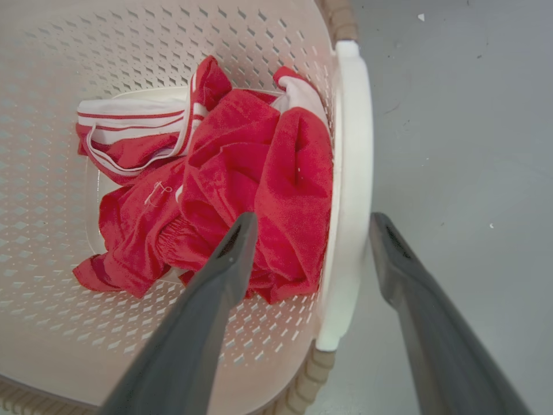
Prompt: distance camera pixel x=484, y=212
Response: 9 inches.

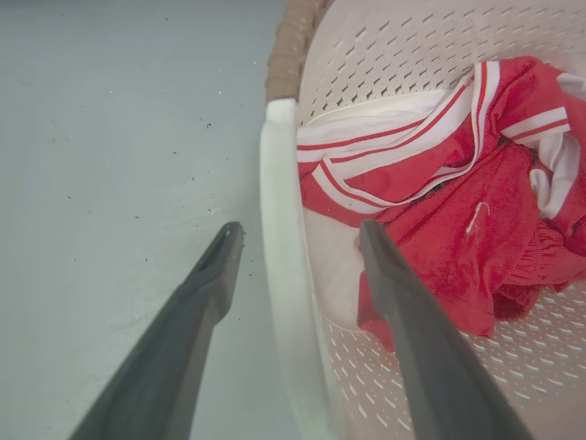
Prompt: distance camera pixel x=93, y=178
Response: 10 inches.

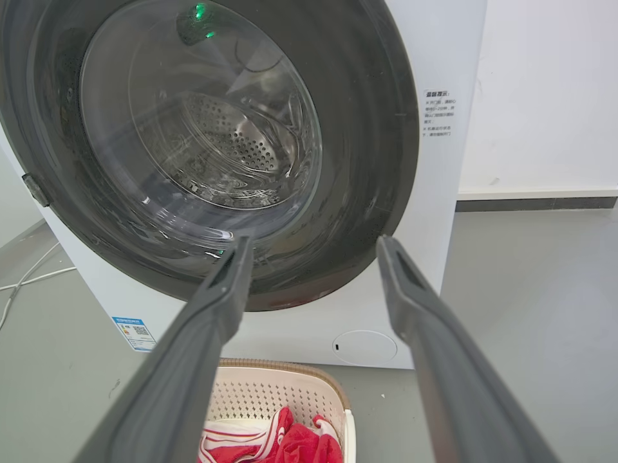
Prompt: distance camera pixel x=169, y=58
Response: 14 inches.

